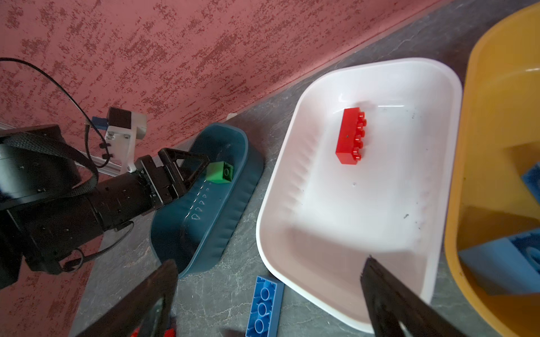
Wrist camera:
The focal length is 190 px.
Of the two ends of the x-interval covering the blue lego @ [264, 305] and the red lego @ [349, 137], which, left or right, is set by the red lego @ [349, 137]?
Right.
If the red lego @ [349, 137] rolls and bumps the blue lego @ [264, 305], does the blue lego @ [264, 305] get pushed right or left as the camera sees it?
Left.
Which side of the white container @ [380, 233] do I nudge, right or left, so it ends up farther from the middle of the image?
Left.
